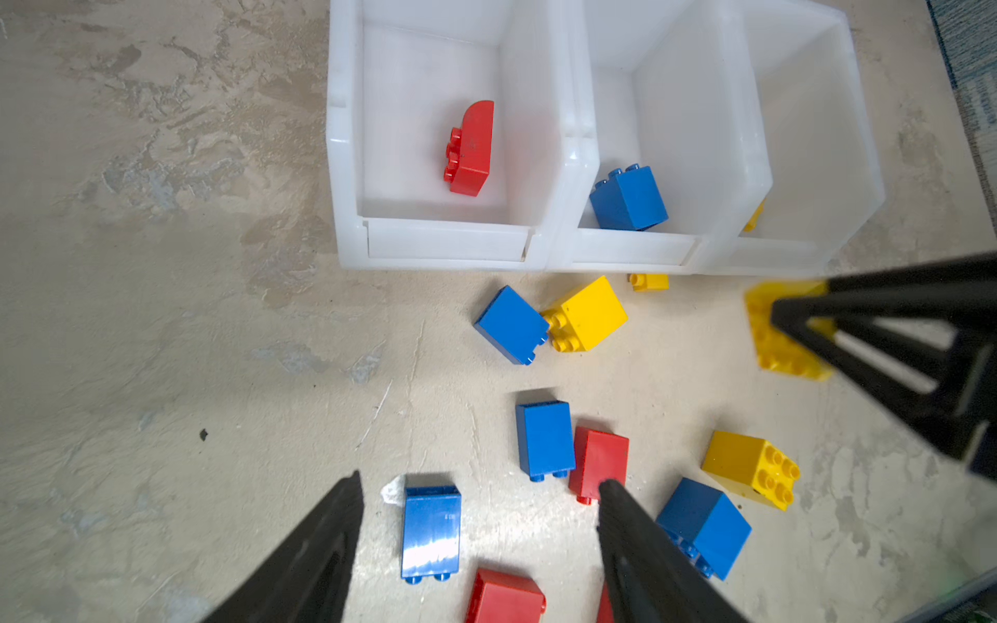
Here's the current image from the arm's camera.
1. If the gripper and the small yellow brick at (645,282) were listed in the camera's left-to-right order, would the small yellow brick at (645,282) come first?
no
2. Which way should the blue brick at (701,520) slide to reach the farther side edge of the photo, right or left?
left
